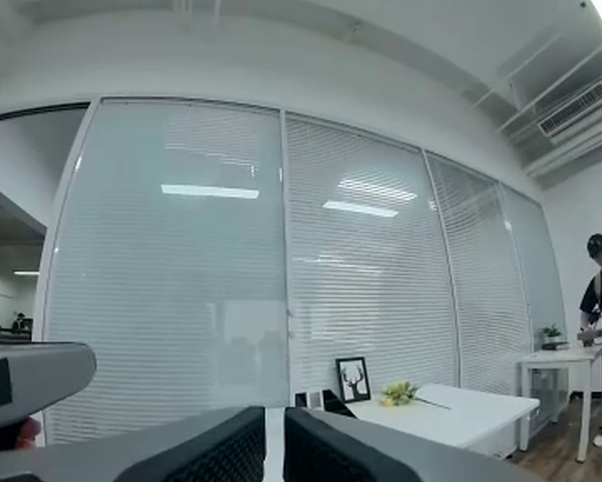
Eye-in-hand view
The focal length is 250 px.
Input: Estimate the camera's range to the spot at <379, 279>. [centimetres] Digits only.
Output: 134
Input: I need to know if the spot at <312, 79> is closer than 300 centimetres to the camera. (Y/N)
Output: Y
Input: How far does the camera sit from the spot at <457, 217>? [centimetres] Digits only.
Output: 179
Input: Give me the depth of the spot at <312, 459>. [centimetres] Digits only.
Output: 7
Input: depth of the spot at <302, 164> relative to the spot at <202, 234>, how much more
[centimetres] Digits only.
Output: 34
